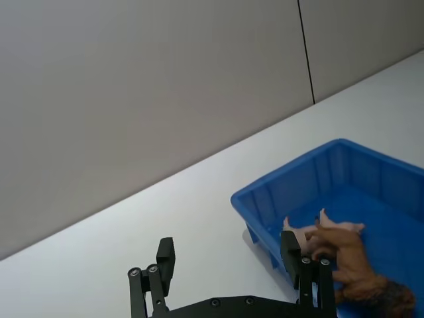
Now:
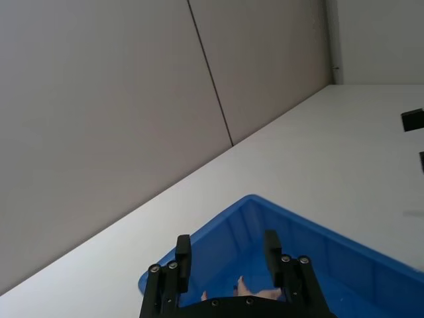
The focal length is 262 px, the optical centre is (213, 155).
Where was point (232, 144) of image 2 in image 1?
[314, 102]
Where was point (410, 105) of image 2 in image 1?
out of view
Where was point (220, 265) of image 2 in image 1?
[301, 200]
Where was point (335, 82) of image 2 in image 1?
out of view
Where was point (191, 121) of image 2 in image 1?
[276, 73]
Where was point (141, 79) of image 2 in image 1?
[234, 28]
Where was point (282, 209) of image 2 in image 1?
[374, 152]
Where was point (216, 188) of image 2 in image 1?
[296, 139]
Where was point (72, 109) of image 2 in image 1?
[173, 53]
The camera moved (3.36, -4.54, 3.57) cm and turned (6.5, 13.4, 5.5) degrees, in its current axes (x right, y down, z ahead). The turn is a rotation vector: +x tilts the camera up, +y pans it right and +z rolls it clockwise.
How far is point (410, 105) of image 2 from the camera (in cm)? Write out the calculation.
In image 1: out of view, so can't triangulate
Depth by eye ~ 57.3 cm
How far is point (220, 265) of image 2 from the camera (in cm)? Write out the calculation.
In image 1: (301, 200)
Lens distortion: small
With the camera's turn undone = (301, 200) rotated by (-6.5, -13.4, -5.5) degrees = (243, 223)
Parallax in y = 223 - 265 = -42 px
Pixels from centre = 223 - 155 = 68 px
Depth = (focal length * move down - pixels from centre * move ahead) / parallax = (262 * (-4.54) - 68 * 3.57) / (-42) = (-1189.48 - 242.76) / (-42) = -1432.24 / (-42) = 34.1 cm
